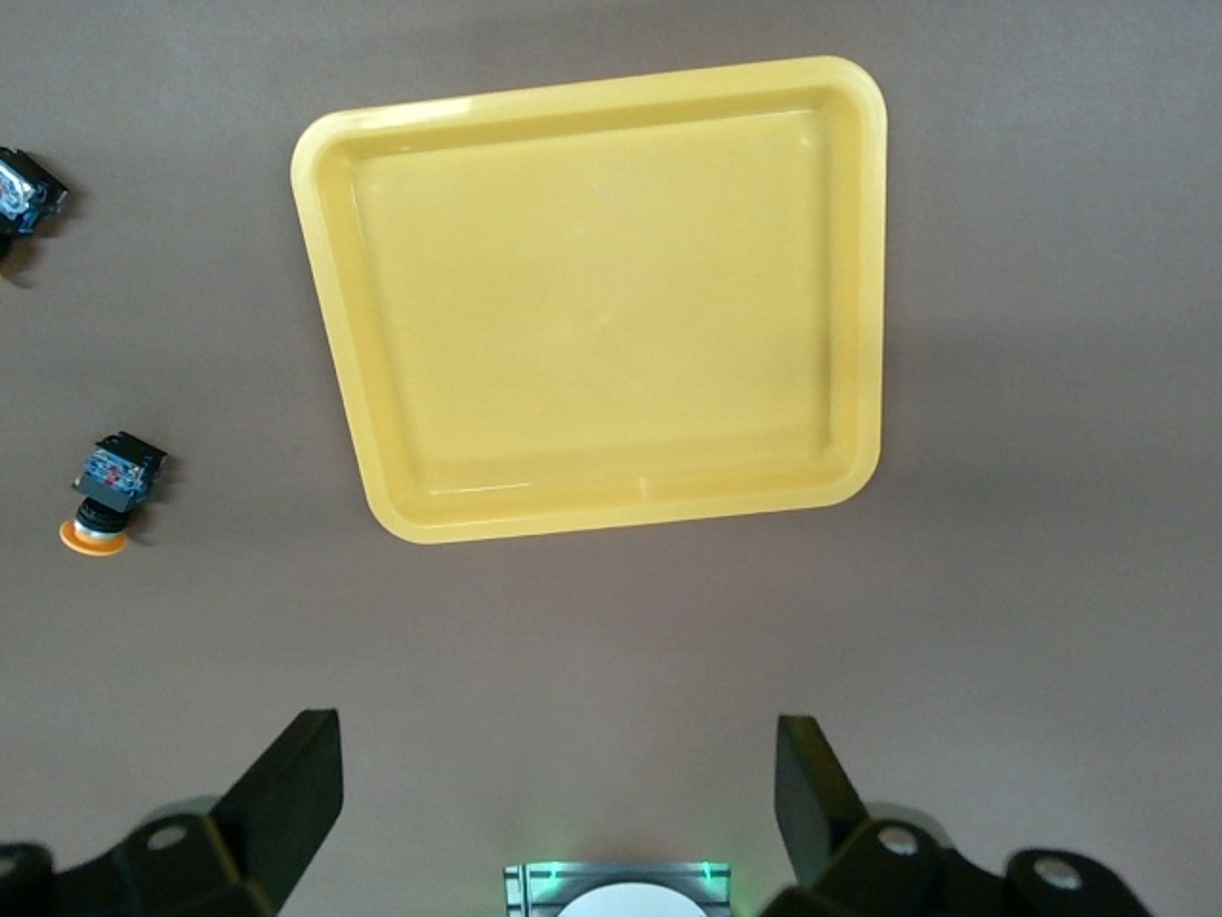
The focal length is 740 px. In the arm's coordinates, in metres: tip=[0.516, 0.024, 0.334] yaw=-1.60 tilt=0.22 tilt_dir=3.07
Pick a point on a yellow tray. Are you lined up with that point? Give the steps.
Yellow tray: pixel (600, 295)
Where the gripper would land: (597, 383)
Error right in the picture ≈ 0.003 m
Error up in the picture ≈ 0.057 m
Picture right, in the arm's axes = (cos(yaw), sin(yaw)) = (cos(-1.60), sin(-1.60)) = (-0.029, -1.000)
Picture up, in the arm's axes = (-sin(yaw), cos(yaw)) = (1.000, -0.029)
Move = error right × picture right + error up × picture up = 0.003 × (-0.029, -1.000) + 0.057 × (1.000, -0.029) = (0.057, -0.005) m
Goal = tip + move = (0.516, 0.024) + (0.057, -0.005) = (0.573, 0.019) m
Distance to move = √(0.057² + (-0.005)²) = 0.057 m
Lined up (within 0.02 m)? 0.057 ≥ 0.02, so no
